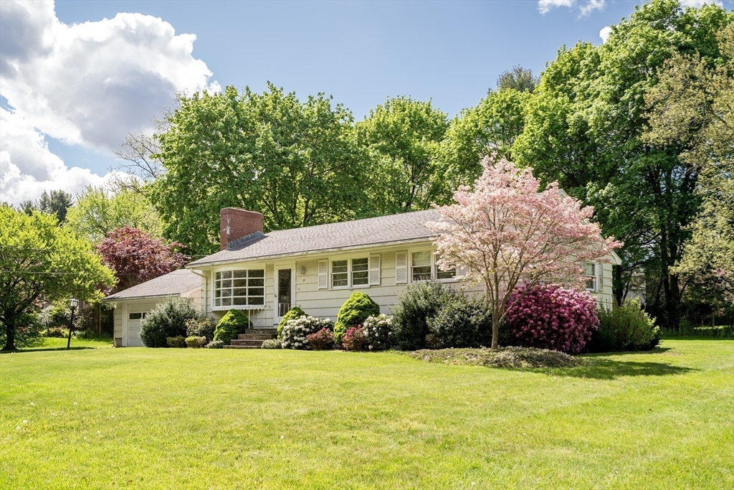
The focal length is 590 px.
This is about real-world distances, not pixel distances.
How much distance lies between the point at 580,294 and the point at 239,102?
24302 mm

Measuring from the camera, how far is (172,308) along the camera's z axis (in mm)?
23812

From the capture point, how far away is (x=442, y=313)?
15922 millimetres

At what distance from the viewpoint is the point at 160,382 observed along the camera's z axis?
10.3 m

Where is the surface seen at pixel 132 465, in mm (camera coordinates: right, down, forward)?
(-2222, 2096, 5633)

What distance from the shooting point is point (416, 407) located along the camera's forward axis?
26.5ft

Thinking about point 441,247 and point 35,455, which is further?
point 441,247

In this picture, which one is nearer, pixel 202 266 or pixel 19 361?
pixel 19 361

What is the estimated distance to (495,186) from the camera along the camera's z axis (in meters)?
14.0

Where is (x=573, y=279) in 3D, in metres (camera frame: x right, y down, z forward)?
(4.80, 0.80, 13.82)

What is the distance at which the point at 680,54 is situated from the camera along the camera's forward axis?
27.0 meters

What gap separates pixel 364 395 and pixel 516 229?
6617mm

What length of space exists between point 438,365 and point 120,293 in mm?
20336

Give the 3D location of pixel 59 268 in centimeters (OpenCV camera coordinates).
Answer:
(-1238, 95, 2386)

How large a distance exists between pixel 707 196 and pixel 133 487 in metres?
26.6

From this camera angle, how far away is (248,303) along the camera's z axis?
75.4 ft

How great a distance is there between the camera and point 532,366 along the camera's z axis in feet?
39.9

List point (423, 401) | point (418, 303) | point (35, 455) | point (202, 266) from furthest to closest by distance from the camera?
point (202, 266) > point (418, 303) > point (423, 401) > point (35, 455)

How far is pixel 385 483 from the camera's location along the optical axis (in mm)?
5262

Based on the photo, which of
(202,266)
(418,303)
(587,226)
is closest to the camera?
(587,226)

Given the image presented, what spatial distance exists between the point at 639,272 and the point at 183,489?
37144 mm

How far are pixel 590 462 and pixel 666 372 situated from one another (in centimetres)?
673

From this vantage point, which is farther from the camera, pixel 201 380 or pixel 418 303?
pixel 418 303
